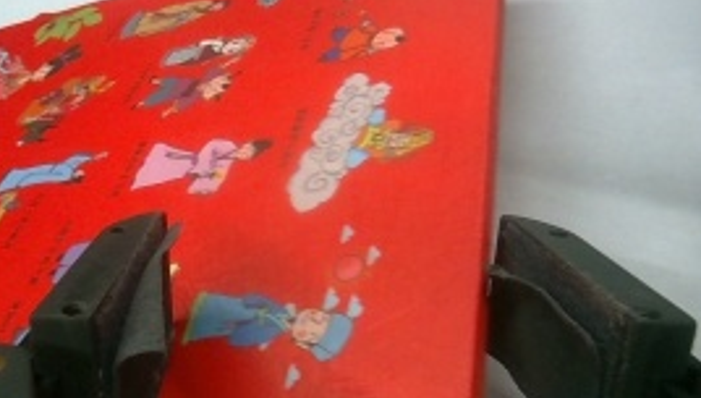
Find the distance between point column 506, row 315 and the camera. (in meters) 0.089 meters
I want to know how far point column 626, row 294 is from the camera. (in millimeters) 72 millimeters
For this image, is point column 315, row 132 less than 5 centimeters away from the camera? No
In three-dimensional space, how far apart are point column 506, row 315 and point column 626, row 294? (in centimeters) 2.1 centimeters
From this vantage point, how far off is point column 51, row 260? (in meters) 0.123 meters
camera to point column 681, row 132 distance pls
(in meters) 0.147 meters
